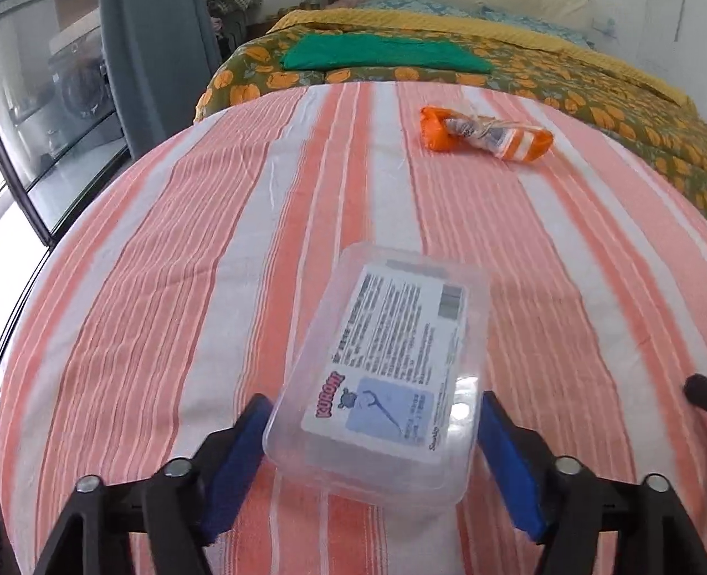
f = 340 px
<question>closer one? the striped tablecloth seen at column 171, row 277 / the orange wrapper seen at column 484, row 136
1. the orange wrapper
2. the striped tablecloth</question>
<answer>2</answer>
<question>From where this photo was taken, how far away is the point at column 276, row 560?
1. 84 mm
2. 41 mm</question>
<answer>1</answer>
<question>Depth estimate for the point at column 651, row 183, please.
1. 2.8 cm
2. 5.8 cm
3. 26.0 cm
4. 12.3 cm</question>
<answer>3</answer>
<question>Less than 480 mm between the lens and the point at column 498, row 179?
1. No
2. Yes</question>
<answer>2</answer>
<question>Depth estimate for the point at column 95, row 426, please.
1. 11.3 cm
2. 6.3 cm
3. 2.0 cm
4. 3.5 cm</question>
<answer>1</answer>
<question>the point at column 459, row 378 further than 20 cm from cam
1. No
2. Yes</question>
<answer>1</answer>
